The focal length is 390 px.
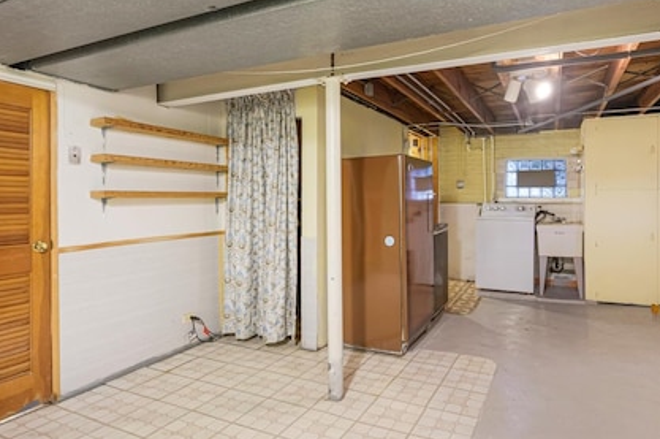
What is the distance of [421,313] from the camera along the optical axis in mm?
3666

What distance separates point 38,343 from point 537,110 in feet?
18.2

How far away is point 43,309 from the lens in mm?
2789

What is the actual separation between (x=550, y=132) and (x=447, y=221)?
2083 mm

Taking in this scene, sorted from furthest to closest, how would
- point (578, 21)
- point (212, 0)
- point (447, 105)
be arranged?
point (447, 105), point (578, 21), point (212, 0)

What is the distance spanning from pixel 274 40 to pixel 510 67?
1.95 m

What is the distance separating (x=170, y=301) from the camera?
3.53m

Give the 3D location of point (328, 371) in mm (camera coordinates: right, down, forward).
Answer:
(12, 1079, 2817)

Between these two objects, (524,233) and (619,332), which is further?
(524,233)

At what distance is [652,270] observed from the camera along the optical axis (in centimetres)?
421

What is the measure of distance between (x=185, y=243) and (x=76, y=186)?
0.99 m

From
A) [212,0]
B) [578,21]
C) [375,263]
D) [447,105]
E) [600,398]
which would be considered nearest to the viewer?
[212,0]

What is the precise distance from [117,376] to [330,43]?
288 centimetres

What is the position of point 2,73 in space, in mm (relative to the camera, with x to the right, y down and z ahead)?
(-1989, -904, 2566)

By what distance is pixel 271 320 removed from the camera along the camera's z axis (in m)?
3.57

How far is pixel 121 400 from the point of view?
281cm

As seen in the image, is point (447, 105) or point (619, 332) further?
point (447, 105)

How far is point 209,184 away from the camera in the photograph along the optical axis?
386cm

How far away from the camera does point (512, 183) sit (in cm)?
591

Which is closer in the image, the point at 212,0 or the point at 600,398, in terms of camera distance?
the point at 212,0

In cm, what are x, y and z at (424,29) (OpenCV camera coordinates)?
(48, -94, 183)

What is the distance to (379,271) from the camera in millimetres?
3369

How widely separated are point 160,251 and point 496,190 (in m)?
4.91
